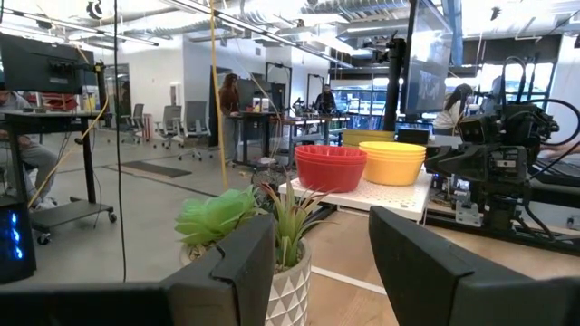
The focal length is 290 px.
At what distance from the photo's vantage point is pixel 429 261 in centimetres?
6.7

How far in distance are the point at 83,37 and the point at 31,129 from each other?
3763mm

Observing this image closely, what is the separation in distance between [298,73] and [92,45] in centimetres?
356.1

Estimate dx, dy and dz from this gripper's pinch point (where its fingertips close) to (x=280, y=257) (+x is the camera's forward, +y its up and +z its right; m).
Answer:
(0.154, -0.063, -0.021)

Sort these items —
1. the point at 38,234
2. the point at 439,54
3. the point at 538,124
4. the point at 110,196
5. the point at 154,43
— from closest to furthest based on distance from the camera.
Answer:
the point at 538,124 → the point at 439,54 → the point at 38,234 → the point at 110,196 → the point at 154,43

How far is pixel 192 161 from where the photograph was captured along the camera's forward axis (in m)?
5.20

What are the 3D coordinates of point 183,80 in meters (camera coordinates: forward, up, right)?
(5.739, 1.690, -2.136)

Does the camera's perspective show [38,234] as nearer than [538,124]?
No

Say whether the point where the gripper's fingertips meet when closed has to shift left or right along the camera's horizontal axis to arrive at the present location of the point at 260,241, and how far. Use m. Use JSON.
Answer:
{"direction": "left", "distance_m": 0.019}

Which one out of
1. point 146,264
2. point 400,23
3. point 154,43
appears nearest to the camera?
point 146,264

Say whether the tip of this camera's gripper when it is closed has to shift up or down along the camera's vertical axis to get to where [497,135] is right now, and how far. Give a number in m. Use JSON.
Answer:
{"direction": "up", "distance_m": 0.075}

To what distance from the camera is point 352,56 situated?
525.9cm

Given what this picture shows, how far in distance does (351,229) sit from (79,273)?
6.579ft

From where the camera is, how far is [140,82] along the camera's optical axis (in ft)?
19.16

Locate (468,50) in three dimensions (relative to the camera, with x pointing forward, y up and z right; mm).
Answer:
(4714, 1881, 2848)

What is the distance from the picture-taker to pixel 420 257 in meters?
0.07

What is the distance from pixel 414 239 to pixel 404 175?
0.45 meters

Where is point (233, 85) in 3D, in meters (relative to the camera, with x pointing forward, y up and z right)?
(4.384, 1.205, -0.882)

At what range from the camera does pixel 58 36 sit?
4663mm

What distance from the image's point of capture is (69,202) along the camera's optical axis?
111.49 inches

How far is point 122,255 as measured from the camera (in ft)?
6.90

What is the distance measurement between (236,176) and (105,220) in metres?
1.90

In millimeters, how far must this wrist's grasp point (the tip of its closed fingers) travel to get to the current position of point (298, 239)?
184

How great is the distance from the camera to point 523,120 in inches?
20.62

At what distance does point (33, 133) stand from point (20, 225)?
27.66 inches

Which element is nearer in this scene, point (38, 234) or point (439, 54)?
point (439, 54)

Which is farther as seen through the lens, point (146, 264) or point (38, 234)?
point (38, 234)
